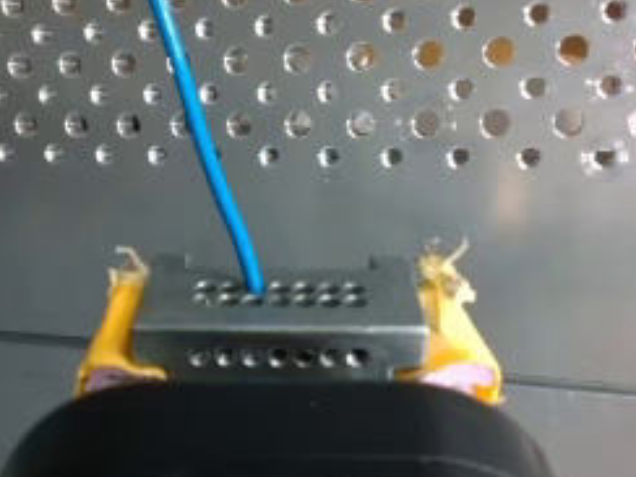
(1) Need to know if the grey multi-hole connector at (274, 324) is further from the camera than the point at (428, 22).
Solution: no
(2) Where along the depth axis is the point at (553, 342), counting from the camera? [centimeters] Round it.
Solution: about 25 centimeters
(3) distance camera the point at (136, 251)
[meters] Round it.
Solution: about 0.28 meters
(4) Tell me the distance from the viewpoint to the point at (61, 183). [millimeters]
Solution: about 282 millimeters
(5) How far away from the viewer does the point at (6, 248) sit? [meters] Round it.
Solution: about 0.29 meters
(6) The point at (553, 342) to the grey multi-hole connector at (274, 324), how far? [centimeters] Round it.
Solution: about 16 centimeters
